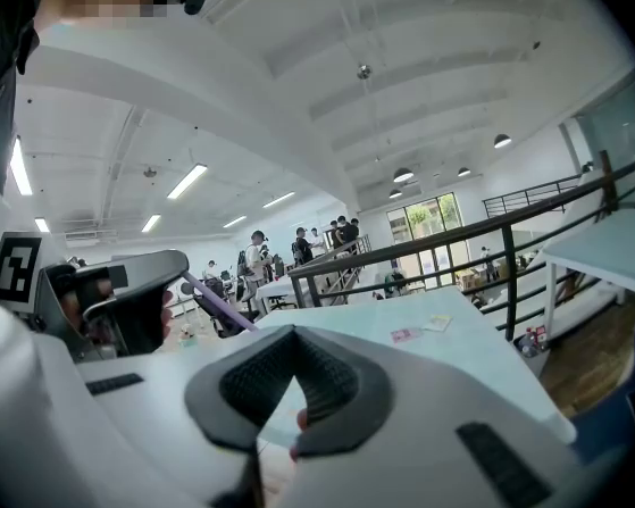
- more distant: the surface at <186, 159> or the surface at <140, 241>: the surface at <140, 241>
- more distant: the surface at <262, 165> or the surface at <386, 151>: the surface at <386, 151>
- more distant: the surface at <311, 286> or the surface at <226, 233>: the surface at <226, 233>
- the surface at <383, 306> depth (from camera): 0.86 metres
